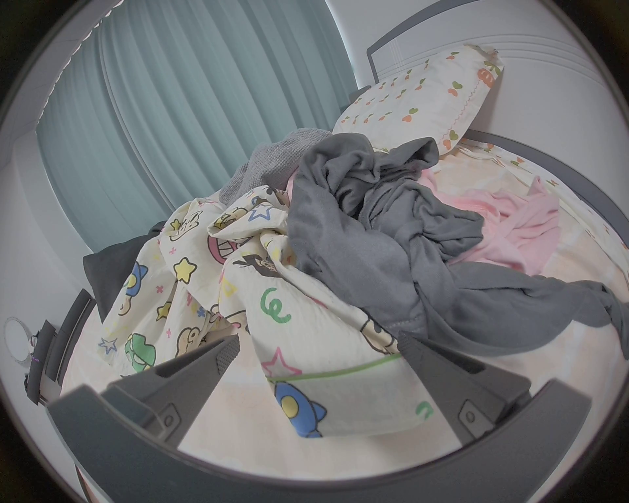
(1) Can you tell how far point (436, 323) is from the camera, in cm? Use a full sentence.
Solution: From where the picture was taken, point (436, 323) is about 8.4 centimeters away.
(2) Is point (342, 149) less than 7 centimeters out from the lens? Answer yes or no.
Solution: no
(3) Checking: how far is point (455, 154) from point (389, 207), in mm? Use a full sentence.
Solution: distance from point (455, 154) to point (389, 207) is roughly 346 millimeters
